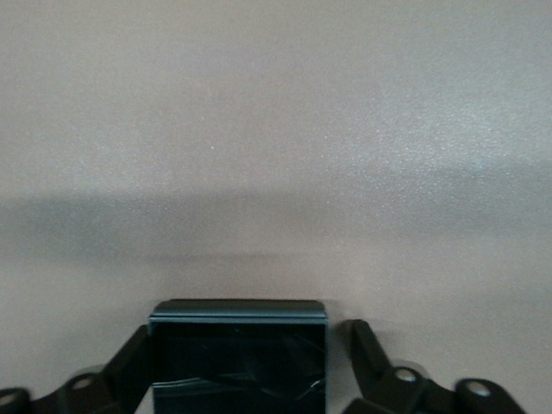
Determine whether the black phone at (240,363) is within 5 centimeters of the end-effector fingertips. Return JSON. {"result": true}
